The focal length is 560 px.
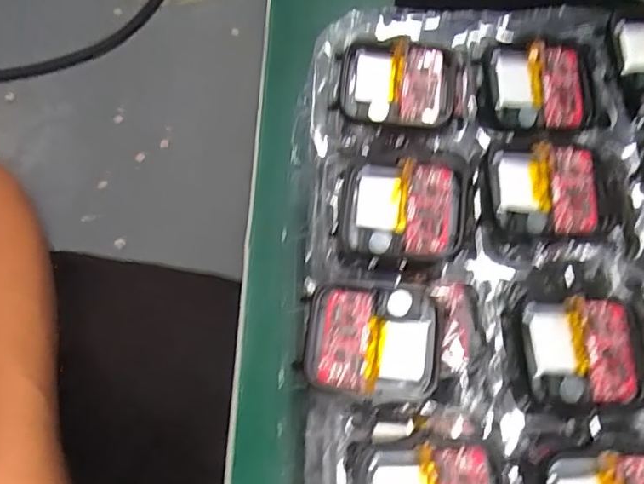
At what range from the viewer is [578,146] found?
0.195 m

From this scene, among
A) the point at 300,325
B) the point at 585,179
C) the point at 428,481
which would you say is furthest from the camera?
the point at 300,325

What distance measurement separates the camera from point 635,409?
6.70 inches

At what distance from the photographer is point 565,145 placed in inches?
7.67

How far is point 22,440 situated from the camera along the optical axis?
0.250 m

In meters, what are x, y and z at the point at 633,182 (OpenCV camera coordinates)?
(0.111, -0.021, 0.195)

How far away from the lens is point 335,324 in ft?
0.587

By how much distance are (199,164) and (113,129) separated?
174 millimetres

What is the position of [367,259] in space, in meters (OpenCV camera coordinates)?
(0.016, 0.006, 0.195)

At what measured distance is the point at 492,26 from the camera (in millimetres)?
222

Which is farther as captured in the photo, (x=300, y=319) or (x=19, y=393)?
(x=19, y=393)

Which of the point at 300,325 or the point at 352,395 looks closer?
the point at 352,395

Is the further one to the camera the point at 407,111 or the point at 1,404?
the point at 1,404

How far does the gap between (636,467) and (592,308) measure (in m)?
0.048

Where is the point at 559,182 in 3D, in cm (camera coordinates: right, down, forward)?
(8.3, -2.1, 19.3)

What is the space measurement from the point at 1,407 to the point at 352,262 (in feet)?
0.598

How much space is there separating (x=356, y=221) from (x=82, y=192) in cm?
93.8

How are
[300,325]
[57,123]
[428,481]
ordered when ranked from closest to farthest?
[428,481] < [300,325] < [57,123]

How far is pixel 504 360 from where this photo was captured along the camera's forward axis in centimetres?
17.6

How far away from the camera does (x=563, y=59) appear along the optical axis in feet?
0.691

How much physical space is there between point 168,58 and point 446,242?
100.7 cm

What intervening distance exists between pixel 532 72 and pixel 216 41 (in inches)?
36.90

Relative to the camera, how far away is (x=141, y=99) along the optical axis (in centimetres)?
107.9
